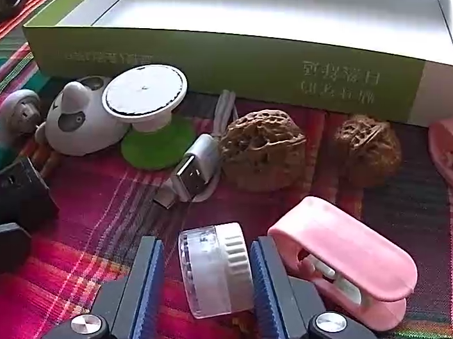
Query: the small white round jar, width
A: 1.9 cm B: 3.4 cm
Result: A
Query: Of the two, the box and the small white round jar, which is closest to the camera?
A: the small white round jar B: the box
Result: A
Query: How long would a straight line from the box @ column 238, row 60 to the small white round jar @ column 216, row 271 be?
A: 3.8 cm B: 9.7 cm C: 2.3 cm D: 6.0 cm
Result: B
